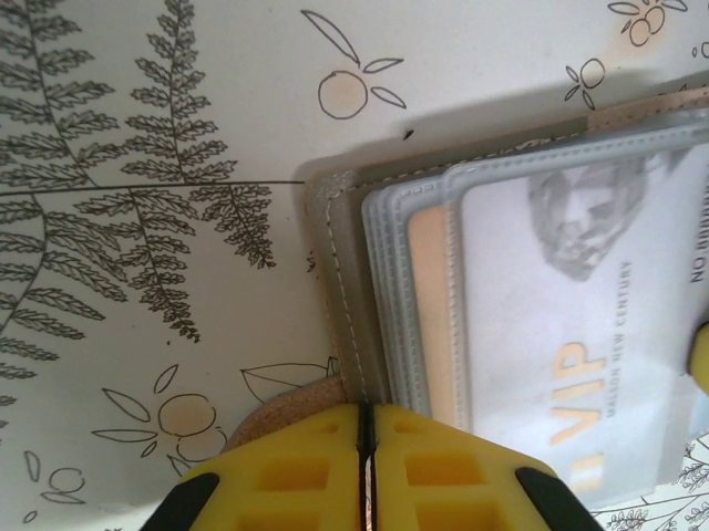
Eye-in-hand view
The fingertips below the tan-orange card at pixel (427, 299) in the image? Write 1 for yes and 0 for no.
1

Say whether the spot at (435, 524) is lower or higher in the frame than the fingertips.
lower

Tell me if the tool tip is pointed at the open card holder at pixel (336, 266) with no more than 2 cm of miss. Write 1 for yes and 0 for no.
0

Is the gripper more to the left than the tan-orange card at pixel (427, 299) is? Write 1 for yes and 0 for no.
1

